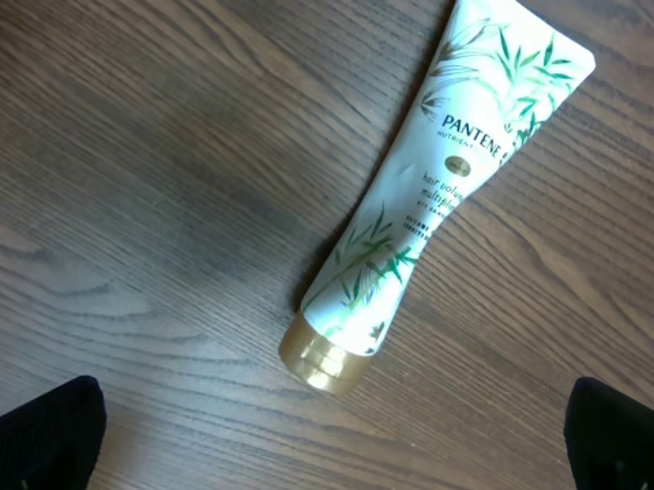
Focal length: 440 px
Prompt: the camera and the gold cap at (322, 357) more than 30 centimetres apart? (Y/N)
Response: N

Prompt: Distance between the spot at pixel (225, 102) and the gold cap at (322, 357) please
(in cm) Roughly is fine. Write numbers in words.
Response: Fourteen centimetres

Prompt: In this photo, does the white Pantene tube at (435, 203) lie less than 10 centimetres from the point the shot was taken from? (Y/N)
Response: N

Prompt: The spot at pixel (67, 395) and the spot at pixel (156, 21): which is further from the camera?
Response: The spot at pixel (156, 21)

Prompt: So how far away from us is the spot at pixel (52, 125) in this picture (cm)? Roughly is fine. Write numbers in words.
Response: Twenty-three centimetres

Prompt: Which is at less depth: the spot at pixel (74, 343) or the spot at pixel (519, 106)?
Response: The spot at pixel (519, 106)

Prompt: Give me the range from the camera to the spot at pixel (98, 300). (in cm) Roughly is fine. Write numbers in words.
Response: Twenty-six centimetres

